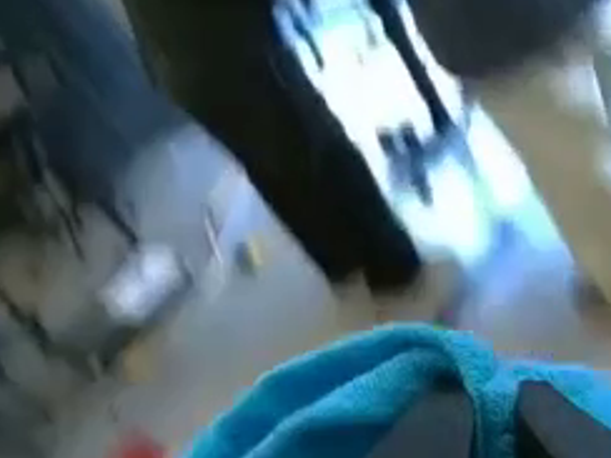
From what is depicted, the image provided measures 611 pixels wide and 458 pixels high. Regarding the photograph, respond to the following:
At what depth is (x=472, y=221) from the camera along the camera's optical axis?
268.6cm

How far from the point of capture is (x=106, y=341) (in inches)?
129.38

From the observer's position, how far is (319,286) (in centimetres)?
292.2

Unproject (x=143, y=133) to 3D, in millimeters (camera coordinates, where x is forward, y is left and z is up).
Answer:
(4378, 821, 485)

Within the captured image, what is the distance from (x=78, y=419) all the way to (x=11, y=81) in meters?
1.60

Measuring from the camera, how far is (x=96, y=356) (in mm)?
3275

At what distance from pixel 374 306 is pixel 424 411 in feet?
8.26

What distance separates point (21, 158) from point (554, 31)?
3176 mm

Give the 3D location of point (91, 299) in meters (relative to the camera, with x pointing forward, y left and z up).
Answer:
(3.810, 0.960, -0.326)

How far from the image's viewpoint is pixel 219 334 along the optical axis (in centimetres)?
307.2

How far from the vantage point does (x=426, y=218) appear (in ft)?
9.33

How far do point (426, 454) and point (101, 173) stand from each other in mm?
4248

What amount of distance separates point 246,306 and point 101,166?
4.829 ft

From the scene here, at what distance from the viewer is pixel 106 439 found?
9.440 feet

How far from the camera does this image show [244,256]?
3503 millimetres

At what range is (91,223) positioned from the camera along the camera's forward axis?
13.535 ft

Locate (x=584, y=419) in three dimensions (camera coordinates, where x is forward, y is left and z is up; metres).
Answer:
(0.088, -0.032, -0.022)
